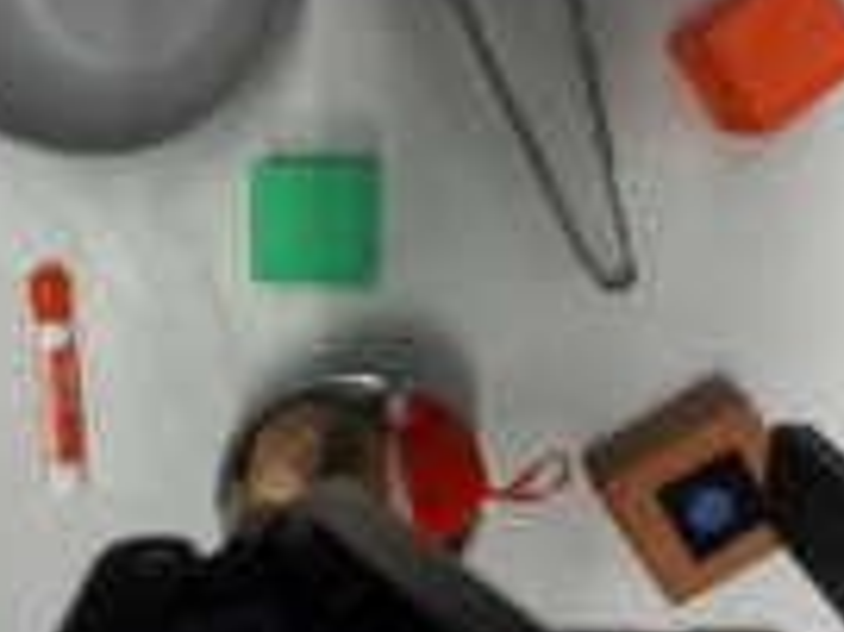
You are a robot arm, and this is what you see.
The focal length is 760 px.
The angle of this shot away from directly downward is 13 deg.
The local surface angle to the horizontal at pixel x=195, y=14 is 3 deg.
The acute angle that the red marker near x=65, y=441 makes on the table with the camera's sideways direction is 88 deg.
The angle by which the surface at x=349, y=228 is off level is 1 deg.
